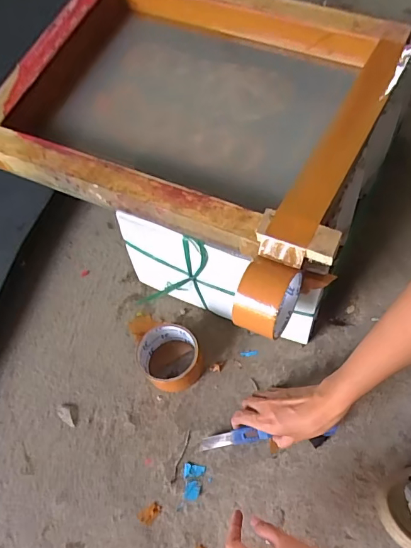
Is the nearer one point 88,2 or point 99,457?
point 99,457

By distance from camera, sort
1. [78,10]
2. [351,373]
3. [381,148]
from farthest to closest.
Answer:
[78,10] > [381,148] > [351,373]

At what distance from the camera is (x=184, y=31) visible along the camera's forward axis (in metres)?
0.729

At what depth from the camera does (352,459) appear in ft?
1.565

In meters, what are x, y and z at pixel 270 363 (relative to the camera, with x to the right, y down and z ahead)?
(0.095, 0.131, 0.574)

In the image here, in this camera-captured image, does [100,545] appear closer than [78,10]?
Yes

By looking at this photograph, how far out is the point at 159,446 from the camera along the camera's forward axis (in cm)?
53.5

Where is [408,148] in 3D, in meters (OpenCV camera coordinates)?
(0.348, -0.198, 0.728)

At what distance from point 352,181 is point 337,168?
0.194 ft

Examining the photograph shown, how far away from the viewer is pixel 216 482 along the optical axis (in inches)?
19.60

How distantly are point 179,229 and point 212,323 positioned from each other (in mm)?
159

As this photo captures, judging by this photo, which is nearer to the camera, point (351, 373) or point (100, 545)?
point (351, 373)

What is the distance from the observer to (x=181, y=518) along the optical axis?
48.2 cm

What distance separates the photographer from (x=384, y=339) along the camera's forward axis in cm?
35.6

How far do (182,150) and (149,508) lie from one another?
0.460m

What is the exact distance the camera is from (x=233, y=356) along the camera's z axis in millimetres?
587

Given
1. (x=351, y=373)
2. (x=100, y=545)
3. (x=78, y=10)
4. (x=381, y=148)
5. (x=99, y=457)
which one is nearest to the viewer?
(x=351, y=373)

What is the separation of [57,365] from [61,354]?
1.8 cm

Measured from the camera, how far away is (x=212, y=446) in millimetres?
520

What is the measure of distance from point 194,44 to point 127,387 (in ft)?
1.664

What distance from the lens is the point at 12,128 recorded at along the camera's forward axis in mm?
616

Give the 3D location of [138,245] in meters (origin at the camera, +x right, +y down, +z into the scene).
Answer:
(-0.080, -0.024, 0.597)

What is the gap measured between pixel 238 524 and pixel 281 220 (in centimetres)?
31.9
